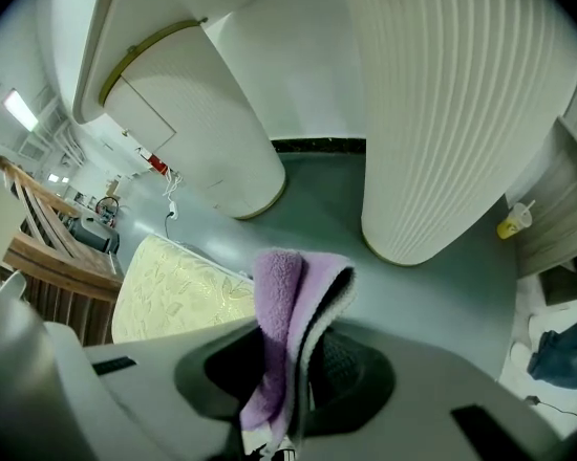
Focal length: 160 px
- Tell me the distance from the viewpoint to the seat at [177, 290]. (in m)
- 0.147 metres.
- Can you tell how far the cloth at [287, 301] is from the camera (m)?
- 0.079 metres.
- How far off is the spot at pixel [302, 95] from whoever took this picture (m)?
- 0.561 metres.
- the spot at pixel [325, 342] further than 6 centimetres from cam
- Yep.
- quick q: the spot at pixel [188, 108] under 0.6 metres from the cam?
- Yep.
